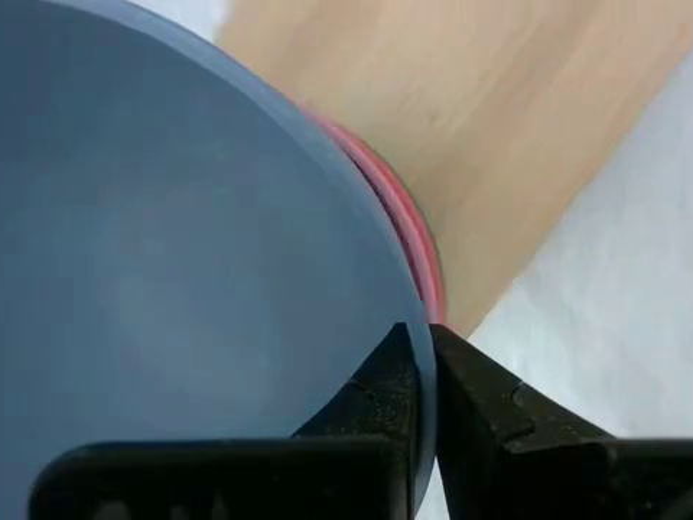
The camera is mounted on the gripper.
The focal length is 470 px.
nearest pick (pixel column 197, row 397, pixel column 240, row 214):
Pixel column 240, row 214.
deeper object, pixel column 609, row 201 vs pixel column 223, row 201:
Pixel column 609, row 201.
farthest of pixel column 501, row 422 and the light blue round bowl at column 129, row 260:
The light blue round bowl at column 129, row 260.
